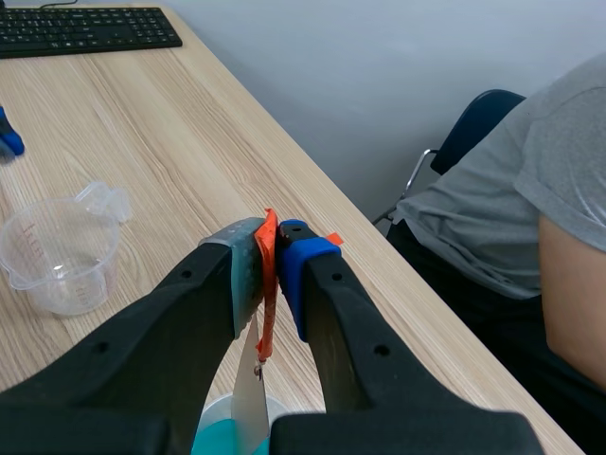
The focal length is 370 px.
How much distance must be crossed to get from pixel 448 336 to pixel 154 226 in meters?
0.393

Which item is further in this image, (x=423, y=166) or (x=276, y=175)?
(x=423, y=166)

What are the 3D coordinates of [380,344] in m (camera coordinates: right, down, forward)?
(0.013, 0.022, 0.068)

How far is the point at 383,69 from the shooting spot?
0.834 meters

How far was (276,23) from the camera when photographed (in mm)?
775

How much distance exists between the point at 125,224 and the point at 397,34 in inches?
25.93

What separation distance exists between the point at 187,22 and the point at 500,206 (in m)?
0.732

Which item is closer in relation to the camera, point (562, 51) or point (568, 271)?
point (568, 271)

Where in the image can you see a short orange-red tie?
[268, 284]

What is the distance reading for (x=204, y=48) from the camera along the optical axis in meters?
0.714

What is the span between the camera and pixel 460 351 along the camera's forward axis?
0.462 meters

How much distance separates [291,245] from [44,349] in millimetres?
354

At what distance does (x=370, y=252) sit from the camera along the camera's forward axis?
0.520m

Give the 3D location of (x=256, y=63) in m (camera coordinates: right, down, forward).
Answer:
(-0.121, -0.372, 0.845)

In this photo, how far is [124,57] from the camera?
0.629m

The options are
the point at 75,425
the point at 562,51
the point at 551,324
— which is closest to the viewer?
the point at 75,425

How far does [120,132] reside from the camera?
20.77 inches

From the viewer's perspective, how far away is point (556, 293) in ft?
1.664
